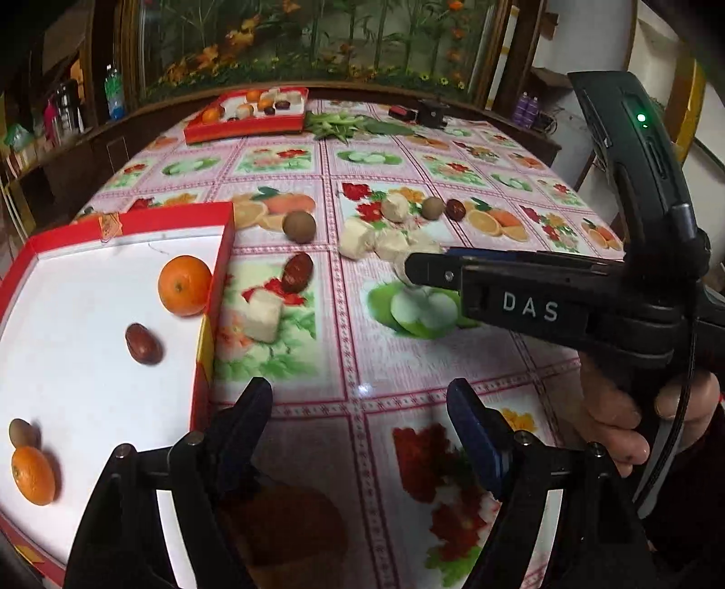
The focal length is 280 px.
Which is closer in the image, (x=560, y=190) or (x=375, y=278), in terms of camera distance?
(x=375, y=278)

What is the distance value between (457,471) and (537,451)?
0.067 m

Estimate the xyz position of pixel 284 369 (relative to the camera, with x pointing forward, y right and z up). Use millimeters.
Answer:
(143, -40, -33)

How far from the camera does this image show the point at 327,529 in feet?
0.301

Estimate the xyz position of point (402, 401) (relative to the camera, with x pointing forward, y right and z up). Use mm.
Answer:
(139, 23, -49)

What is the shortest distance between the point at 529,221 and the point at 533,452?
12.83 inches

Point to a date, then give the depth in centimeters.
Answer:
(143, 344), 11.5 centimeters

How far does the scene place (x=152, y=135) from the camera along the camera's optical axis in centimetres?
87.3

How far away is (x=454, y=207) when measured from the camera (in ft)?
0.829

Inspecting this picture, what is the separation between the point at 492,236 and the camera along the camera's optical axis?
25.6 centimetres

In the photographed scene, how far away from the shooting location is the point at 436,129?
0.518 metres

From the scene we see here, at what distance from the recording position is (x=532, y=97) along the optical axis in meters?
0.994

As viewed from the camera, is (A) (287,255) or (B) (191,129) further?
(B) (191,129)

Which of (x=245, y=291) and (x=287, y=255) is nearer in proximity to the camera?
(x=245, y=291)

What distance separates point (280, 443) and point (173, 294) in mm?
97

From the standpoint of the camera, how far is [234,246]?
197 millimetres

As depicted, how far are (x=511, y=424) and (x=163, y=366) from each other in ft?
0.647

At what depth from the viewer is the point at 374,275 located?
196 millimetres

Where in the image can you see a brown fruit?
[23, 433]
